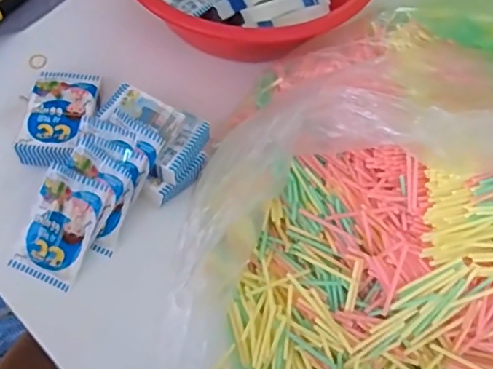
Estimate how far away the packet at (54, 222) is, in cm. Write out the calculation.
Endpoints: (84, 176), (37, 279)
Actual size ≈ 10.4 cm
Apparent size = √((84 - 37)² + (279 - 176)²) = 113 px
Focal length ≈ 530 px
Depth = focal length · actual size / apparent size = 530 · 10.4 / 113 = 48.8 cm
